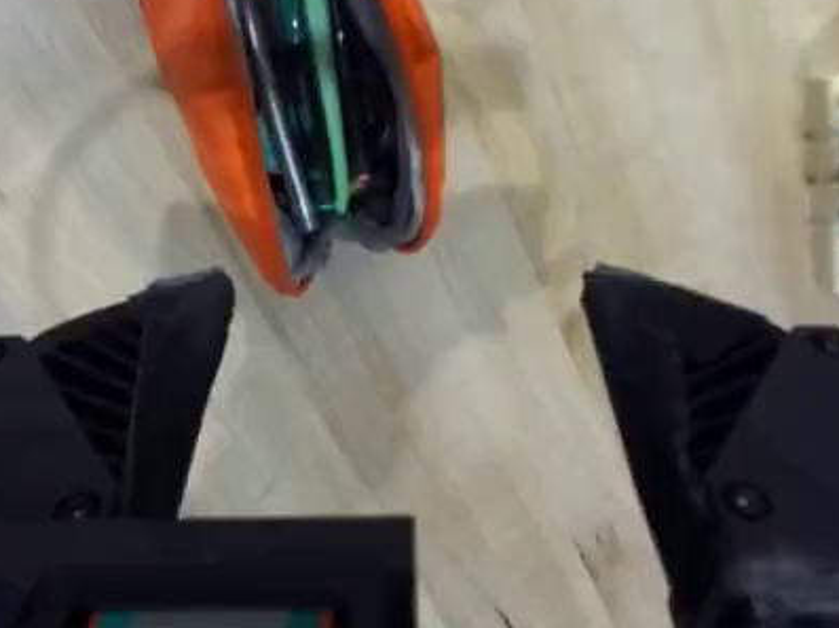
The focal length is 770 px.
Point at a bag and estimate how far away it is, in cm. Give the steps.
Location: (292, 58)
Opposite edges: (171, 93), (419, 1)
Size in pixels = sqrt((419 - 171)^2 + (93 - 1)^2) = 265 px
Actual size: about 10.4 cm
Distance from the camera = focal length * actual size / size in pixels = 770 * 10.4 / 265 = 30.2 cm
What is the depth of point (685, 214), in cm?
42.5
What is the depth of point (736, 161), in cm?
42.4
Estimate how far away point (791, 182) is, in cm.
43.4
